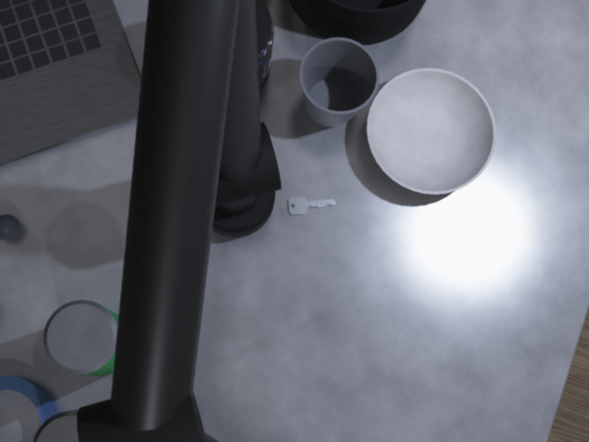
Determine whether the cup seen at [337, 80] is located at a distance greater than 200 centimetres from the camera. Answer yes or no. no
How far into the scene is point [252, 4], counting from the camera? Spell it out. fifty-three centimetres
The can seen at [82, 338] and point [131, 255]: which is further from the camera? the can seen at [82, 338]
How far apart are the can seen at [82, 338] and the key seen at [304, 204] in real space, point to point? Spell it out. twenty-eight centimetres
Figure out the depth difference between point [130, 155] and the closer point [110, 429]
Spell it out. forty-two centimetres
